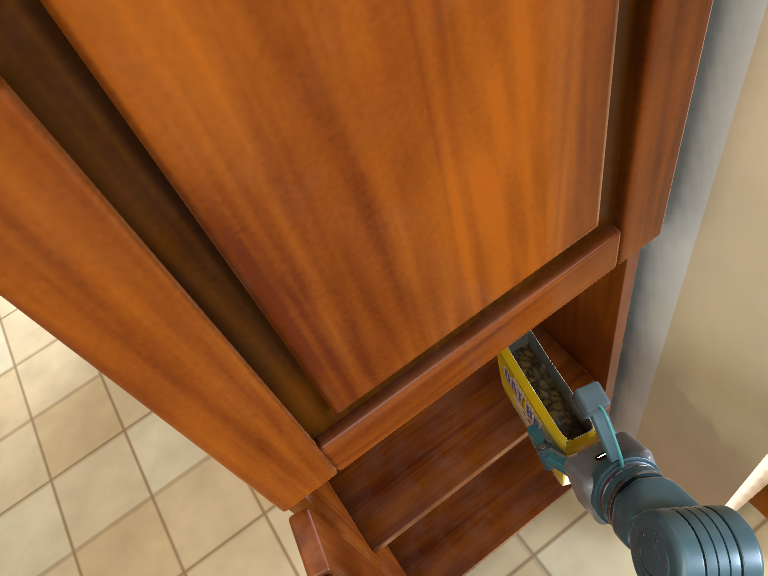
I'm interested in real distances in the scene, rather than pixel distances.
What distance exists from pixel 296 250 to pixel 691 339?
1.742ft

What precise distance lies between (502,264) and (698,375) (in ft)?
1.310

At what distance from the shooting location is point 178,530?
4.568ft

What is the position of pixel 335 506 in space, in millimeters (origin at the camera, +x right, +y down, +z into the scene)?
(-58, 261, 759)

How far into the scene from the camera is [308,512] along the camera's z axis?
0.517 m

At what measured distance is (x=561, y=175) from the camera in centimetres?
42.4

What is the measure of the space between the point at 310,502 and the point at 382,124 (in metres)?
0.393

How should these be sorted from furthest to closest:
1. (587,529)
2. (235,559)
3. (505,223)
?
1. (235,559)
2. (587,529)
3. (505,223)

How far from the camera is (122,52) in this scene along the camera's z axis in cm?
21.7

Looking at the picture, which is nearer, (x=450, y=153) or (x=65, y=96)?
(x=65, y=96)

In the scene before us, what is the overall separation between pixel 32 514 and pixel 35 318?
1.495 meters

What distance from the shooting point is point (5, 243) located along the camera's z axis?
9.29 inches

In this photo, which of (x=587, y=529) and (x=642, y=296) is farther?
(x=587, y=529)

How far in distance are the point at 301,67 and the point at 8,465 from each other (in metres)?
1.685

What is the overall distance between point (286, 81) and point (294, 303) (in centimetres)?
13.2

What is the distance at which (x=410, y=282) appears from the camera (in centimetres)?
40.5

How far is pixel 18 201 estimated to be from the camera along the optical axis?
0.229 meters

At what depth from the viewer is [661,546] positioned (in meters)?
0.468

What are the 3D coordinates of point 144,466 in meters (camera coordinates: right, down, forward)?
(-0.565, 0.421, 1.497)

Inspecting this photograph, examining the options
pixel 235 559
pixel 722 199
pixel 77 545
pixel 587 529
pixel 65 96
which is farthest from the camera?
pixel 77 545

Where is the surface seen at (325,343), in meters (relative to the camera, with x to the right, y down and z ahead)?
(-0.036, 0.035, 0.395)

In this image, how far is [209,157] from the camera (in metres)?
0.263

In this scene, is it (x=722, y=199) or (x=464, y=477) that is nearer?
(x=722, y=199)
